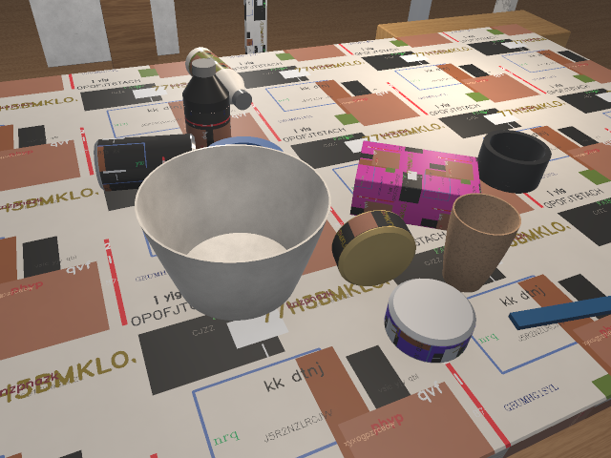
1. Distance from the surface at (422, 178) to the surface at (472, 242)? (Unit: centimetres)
14.2 cm
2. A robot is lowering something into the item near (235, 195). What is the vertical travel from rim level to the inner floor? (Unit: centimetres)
10.5 cm
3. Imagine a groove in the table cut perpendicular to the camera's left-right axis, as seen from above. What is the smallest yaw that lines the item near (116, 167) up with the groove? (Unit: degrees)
74°
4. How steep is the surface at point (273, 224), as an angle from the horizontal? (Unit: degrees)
74°
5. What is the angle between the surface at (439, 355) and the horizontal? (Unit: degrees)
90°
